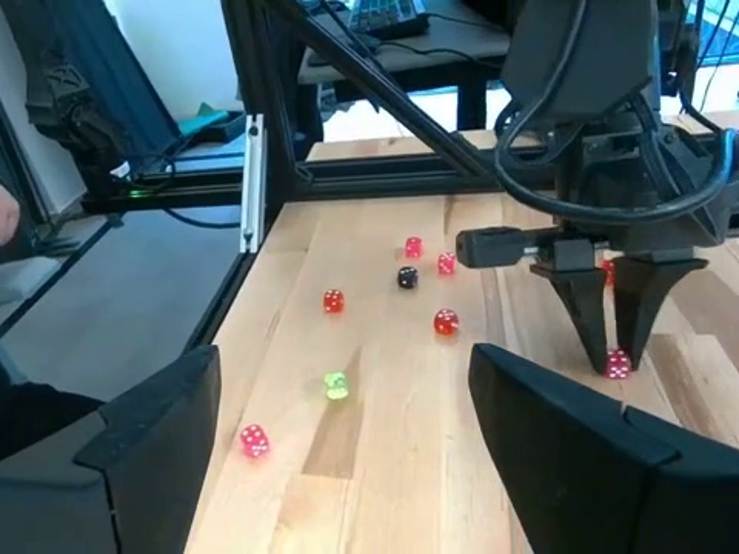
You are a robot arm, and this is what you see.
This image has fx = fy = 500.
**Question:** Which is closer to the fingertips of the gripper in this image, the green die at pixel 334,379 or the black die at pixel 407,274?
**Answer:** the green die

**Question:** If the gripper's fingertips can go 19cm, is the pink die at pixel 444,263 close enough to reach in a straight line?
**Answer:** no

